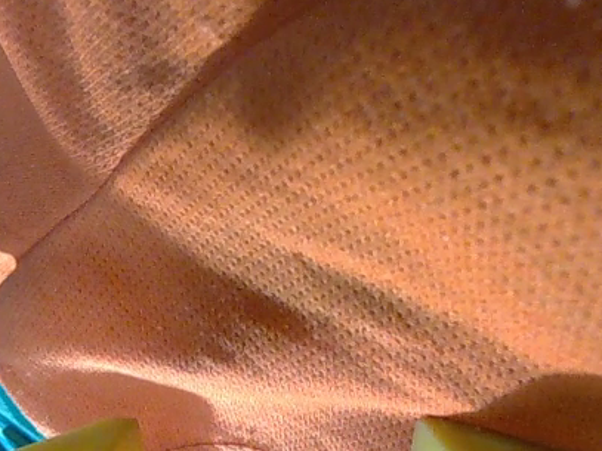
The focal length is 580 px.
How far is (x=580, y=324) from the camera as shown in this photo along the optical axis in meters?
0.064

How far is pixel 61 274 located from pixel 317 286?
6.7 centimetres

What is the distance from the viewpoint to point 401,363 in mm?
85

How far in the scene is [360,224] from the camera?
0.074 meters

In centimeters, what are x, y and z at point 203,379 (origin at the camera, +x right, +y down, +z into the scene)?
(-1.9, 3.0, 11.2)

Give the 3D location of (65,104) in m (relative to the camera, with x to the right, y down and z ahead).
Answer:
(-0.043, -0.022, 0.104)

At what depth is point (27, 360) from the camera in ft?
0.476

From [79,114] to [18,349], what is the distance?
7.4cm

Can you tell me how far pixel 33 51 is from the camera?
9.9 centimetres

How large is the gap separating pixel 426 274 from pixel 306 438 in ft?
0.182

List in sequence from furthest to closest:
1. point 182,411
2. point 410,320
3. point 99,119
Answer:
point 182,411, point 99,119, point 410,320

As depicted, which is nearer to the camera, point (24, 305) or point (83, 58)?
point (83, 58)

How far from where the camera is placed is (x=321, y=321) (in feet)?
0.296

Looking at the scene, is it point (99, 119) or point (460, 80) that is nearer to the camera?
point (460, 80)

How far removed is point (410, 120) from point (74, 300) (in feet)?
0.297

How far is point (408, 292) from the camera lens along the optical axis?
0.257 ft

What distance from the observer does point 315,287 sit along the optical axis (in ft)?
0.287

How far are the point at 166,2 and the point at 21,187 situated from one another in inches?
2.90

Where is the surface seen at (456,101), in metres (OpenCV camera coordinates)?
(0.016, -0.013, 0.060)

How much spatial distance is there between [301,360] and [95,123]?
0.055 metres

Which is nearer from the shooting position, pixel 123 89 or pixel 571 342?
pixel 571 342

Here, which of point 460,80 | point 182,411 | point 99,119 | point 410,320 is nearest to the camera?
point 460,80

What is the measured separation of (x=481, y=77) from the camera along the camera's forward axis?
57 mm
